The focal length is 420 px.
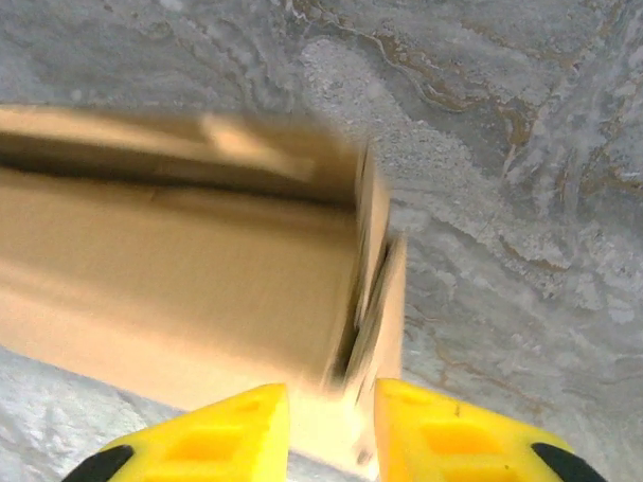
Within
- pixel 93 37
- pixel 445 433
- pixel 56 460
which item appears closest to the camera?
pixel 445 433

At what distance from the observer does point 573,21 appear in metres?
0.248

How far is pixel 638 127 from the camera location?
23.0 centimetres

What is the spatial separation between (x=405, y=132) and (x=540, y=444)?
23.2cm

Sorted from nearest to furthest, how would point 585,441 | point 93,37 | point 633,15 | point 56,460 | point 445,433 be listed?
point 445,433 → point 585,441 → point 633,15 → point 56,460 → point 93,37

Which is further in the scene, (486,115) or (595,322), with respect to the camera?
(486,115)

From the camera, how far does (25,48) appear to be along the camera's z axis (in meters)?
0.389

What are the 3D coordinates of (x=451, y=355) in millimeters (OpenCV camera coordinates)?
(77, 68, 241)

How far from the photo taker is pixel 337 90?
11.35 inches

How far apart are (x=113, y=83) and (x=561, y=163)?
0.346 m

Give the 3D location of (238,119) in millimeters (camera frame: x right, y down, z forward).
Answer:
(-61, -90, 309)

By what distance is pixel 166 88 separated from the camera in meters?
0.332

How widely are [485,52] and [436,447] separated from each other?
260 mm

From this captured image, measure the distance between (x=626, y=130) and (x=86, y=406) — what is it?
1.336 feet

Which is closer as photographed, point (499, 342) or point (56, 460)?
point (499, 342)

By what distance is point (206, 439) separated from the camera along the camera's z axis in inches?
2.82

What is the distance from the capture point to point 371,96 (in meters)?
0.280

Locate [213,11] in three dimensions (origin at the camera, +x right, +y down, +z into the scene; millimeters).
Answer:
(-86, -183, 330)

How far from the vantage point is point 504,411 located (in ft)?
0.752

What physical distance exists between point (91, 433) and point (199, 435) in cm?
30.1

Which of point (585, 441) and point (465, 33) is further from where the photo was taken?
point (465, 33)

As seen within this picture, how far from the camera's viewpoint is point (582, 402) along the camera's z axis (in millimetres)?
218
